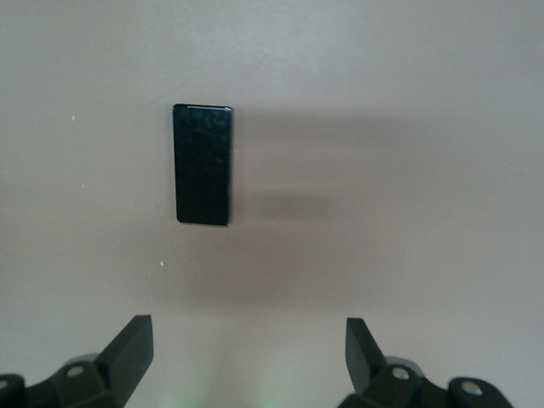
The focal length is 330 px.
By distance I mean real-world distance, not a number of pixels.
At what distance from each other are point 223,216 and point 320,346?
272 mm

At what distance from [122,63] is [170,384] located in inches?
20.56

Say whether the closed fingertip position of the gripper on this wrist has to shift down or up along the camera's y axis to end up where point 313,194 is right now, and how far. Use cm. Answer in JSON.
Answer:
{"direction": "up", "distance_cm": 7.5}

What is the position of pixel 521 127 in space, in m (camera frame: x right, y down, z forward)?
(0.304, -0.095, 0.400)

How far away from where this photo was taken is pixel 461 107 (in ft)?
1.293

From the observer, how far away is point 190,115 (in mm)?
403

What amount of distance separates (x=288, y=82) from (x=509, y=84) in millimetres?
260

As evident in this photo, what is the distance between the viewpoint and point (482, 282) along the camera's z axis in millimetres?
481

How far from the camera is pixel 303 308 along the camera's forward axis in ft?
1.666

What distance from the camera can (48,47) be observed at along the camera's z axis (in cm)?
38.5

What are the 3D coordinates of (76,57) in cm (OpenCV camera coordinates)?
(-23.5, -17.6, 38.8)

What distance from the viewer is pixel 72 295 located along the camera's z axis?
0.515 meters

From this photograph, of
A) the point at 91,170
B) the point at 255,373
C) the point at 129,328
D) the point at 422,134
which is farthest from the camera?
the point at 255,373

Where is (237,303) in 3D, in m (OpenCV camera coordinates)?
(-0.057, 0.151, 0.509)

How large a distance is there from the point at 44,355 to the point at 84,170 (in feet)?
1.181

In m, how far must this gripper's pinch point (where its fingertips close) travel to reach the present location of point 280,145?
0.289

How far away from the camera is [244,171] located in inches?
17.02

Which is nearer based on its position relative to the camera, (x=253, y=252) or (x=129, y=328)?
(x=129, y=328)

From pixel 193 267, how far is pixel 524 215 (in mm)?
468

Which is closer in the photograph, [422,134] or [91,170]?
[422,134]

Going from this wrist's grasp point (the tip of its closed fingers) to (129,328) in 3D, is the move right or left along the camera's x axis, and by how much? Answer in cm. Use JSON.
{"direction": "left", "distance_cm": 4.9}

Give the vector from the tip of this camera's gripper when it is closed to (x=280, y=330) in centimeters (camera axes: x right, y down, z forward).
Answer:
(2.0, 14.0, 36.1)

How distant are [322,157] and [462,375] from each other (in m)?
0.447

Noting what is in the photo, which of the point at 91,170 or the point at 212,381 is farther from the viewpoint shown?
the point at 212,381

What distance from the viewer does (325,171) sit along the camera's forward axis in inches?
16.86

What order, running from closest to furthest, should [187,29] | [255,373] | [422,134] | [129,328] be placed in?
[129,328]
[187,29]
[422,134]
[255,373]

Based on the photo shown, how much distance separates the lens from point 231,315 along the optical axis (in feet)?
1.699
